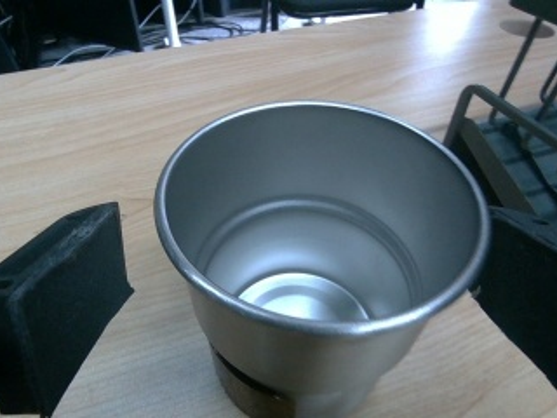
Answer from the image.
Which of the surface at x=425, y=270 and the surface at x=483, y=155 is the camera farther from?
The surface at x=483, y=155
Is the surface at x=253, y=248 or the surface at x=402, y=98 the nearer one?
The surface at x=253, y=248
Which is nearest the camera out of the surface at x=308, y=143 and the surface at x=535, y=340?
The surface at x=535, y=340
